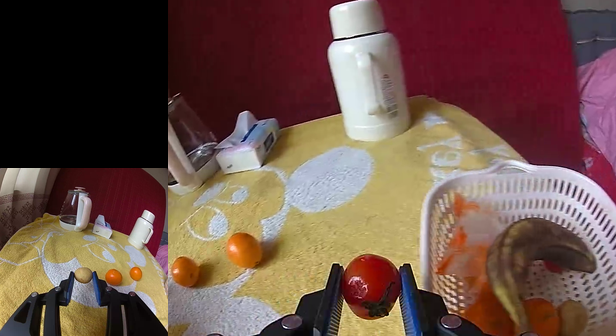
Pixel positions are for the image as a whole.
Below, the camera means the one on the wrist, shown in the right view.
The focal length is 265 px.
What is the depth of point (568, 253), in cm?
15.2
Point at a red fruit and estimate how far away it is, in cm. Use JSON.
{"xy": [371, 284], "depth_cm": 10.6}
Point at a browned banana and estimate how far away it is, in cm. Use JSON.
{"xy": [535, 252], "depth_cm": 14.4}
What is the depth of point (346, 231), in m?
0.290
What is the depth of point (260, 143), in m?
0.452
